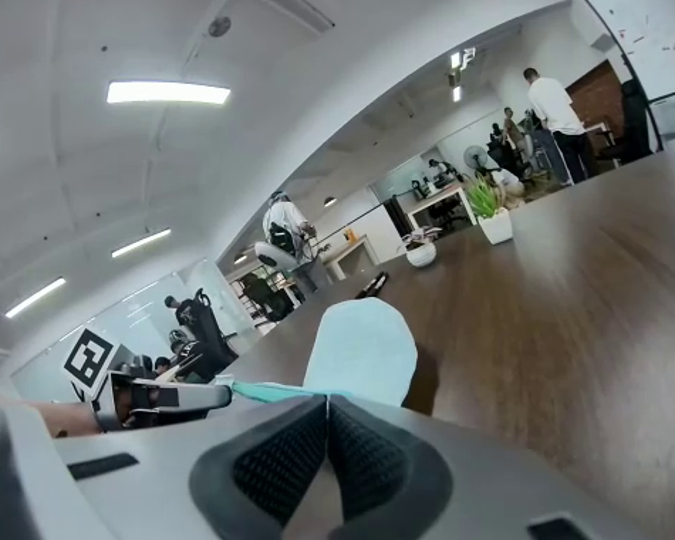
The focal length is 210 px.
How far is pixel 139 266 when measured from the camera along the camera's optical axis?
12.460 feet

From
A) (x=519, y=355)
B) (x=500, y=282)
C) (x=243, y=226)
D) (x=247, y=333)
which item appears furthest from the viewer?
(x=247, y=333)

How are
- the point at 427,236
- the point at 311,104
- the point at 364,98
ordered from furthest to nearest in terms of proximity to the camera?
the point at 311,104
the point at 364,98
the point at 427,236

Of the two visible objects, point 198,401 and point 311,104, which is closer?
point 198,401

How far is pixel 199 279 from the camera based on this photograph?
4.929 metres

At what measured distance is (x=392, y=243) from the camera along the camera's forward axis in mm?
2864

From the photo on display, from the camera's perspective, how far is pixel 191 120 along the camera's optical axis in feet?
8.251

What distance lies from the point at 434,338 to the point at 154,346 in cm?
562.2

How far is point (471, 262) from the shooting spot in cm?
33.3

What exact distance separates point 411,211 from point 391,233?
1.344 ft

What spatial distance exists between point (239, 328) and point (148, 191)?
406.1cm

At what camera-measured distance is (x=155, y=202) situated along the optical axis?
137.14 inches

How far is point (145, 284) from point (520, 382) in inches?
228.15

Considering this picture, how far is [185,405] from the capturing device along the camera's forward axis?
0.161m

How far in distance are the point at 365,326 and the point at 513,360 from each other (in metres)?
0.136

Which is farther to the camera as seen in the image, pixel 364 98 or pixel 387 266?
pixel 364 98

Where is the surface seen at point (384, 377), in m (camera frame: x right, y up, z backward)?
(0.038, -0.086, -0.158)

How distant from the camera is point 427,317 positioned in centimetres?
26.4

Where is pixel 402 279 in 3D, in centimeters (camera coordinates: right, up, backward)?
(14.0, -1.9, -45.1)

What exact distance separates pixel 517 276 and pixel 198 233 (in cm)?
621.3

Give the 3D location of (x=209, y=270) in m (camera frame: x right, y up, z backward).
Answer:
(-3.368, 0.032, -5.144)

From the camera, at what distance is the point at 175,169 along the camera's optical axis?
3184 millimetres

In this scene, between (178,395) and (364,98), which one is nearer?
(178,395)
